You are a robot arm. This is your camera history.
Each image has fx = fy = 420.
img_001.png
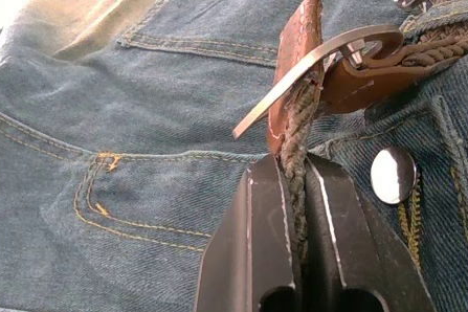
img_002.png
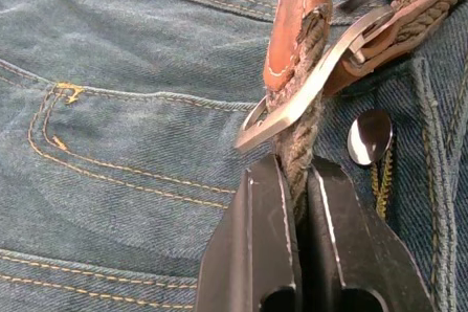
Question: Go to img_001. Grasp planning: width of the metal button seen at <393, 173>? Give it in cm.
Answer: 1.4 centimetres

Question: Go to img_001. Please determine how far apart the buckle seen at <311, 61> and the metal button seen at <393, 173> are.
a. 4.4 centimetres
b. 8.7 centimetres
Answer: a.

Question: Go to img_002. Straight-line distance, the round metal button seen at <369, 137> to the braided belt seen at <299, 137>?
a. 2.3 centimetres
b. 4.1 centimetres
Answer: b.

